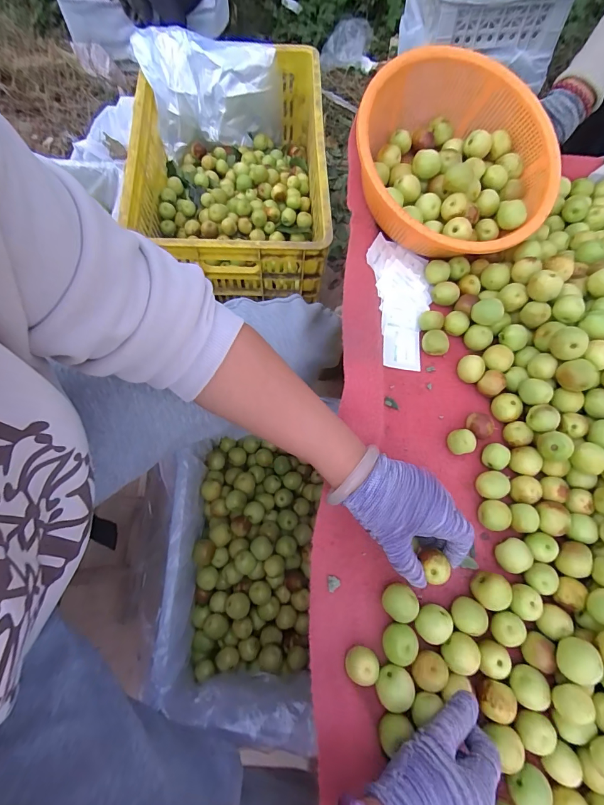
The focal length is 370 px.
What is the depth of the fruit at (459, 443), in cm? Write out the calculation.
Edges: (446, 442), (477, 442)
Actual size: about 3.6 cm
Apparent size = 477 - 446 = 31 px
Depth = focal length * actual size / apparent size = 370 * 3.6 / 31 = 43.0 cm
